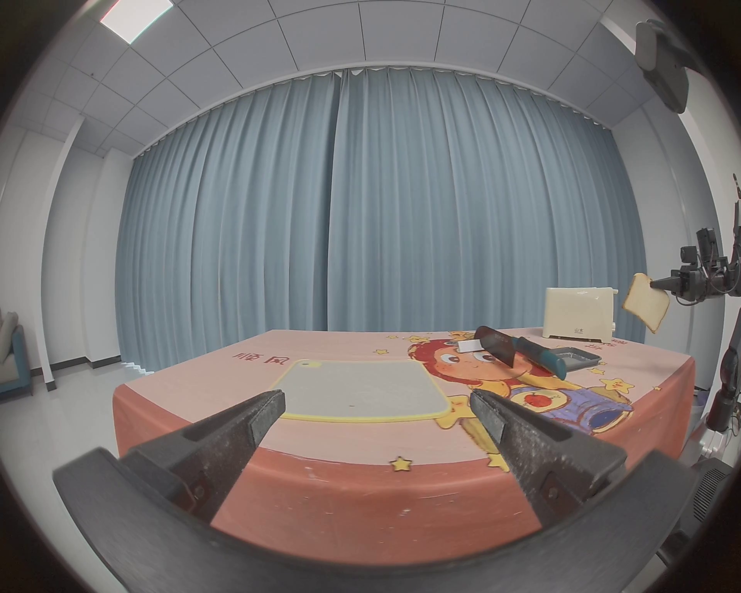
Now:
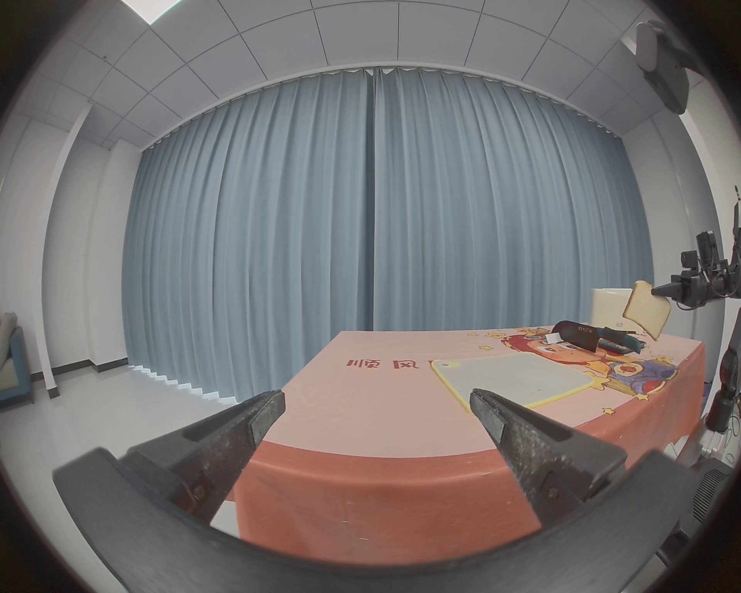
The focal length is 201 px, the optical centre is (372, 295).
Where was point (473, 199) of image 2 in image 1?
[434, 196]
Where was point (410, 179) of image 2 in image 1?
[368, 179]
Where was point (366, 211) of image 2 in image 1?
[323, 213]
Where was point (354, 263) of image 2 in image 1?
[310, 265]
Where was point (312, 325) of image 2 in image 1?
[274, 324]
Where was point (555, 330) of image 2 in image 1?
[475, 336]
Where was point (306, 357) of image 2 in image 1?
hidden
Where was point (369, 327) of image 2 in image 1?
[324, 327]
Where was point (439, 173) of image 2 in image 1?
[398, 172]
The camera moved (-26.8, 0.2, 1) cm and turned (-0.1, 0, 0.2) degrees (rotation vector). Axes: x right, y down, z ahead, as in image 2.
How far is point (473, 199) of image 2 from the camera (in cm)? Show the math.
Match in image 1: (434, 196)
Lens distortion: too large to triangulate
Estimated depth ≈ 114.2 cm
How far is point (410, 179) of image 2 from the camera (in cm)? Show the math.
Match in image 1: (368, 179)
Lens distortion: too large to triangulate
Estimated depth ≈ 115.2 cm
